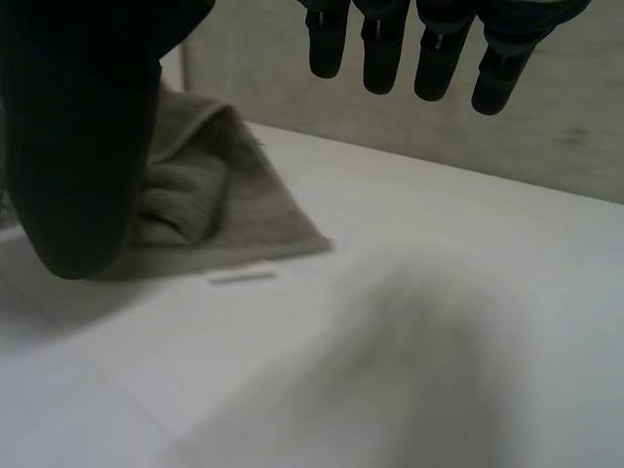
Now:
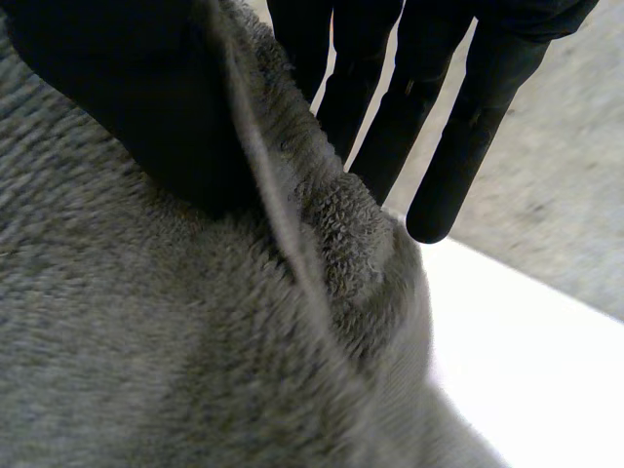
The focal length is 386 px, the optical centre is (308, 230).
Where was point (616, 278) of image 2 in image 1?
out of view
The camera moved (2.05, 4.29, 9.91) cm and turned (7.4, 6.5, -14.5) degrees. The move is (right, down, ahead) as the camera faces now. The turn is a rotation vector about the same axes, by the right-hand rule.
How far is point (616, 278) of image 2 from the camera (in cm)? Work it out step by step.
In image 1: out of view, so can't triangulate
Estimated depth ≈ 40.8 cm
